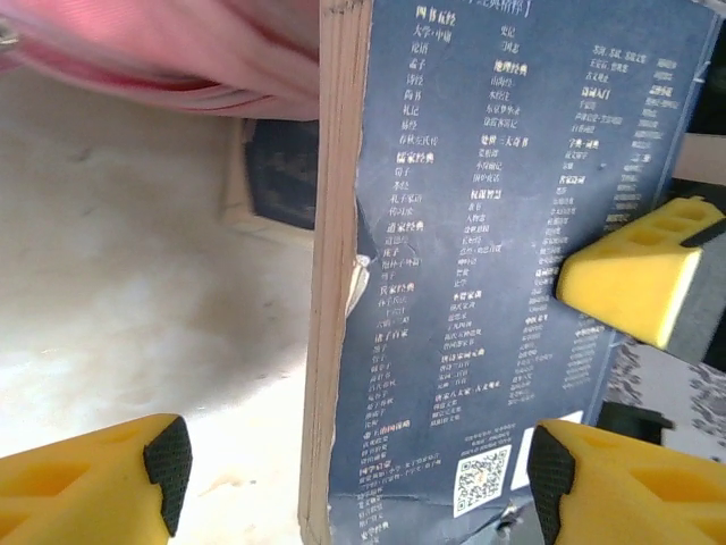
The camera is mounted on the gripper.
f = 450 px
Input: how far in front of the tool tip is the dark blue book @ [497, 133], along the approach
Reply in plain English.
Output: The fingertips would draw even with the dark blue book @ [497, 133] after a forward move of 4.9 centimetres.
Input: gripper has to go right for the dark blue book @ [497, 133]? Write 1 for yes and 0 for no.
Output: 1
